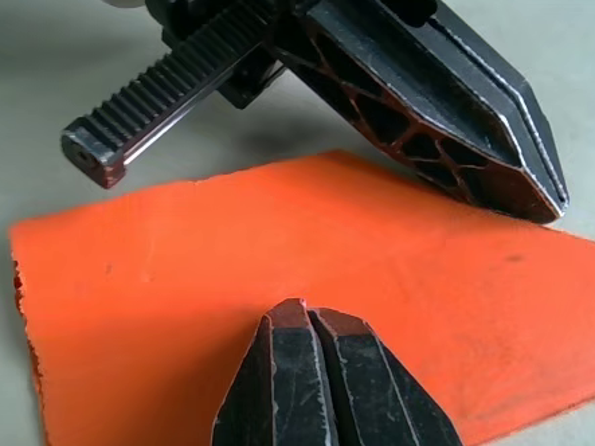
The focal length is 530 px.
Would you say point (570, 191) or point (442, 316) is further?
point (570, 191)

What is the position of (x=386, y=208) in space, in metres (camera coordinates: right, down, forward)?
(0.021, -0.003, 0.125)

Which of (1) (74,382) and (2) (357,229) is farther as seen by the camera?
(2) (357,229)

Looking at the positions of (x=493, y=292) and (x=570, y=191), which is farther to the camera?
(x=570, y=191)

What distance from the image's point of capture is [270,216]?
122 millimetres

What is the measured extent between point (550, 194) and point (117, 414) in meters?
0.10

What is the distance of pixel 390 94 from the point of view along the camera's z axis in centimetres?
11.3

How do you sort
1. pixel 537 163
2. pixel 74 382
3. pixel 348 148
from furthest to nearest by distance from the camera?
pixel 348 148 → pixel 537 163 → pixel 74 382

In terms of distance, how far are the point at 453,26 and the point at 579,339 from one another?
6.9 centimetres

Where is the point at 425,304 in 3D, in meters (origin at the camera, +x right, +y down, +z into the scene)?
(0.026, 0.017, 0.108)

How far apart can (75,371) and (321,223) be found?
6.0 centimetres

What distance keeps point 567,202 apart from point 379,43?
5.7 cm

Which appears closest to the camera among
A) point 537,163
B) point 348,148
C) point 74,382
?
point 74,382

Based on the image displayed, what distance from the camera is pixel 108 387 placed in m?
0.09

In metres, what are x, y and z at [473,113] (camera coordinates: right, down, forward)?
(0.037, -0.023, 0.113)

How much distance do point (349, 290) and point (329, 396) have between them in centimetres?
4.4

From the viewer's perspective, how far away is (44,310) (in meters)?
0.10

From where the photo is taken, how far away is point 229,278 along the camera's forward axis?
0.11 metres

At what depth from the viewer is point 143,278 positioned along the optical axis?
0.11 m

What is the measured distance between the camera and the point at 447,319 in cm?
10.6

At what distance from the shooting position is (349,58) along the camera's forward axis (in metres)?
0.12

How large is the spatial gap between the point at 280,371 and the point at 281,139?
0.282 feet

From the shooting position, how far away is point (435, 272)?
112 mm
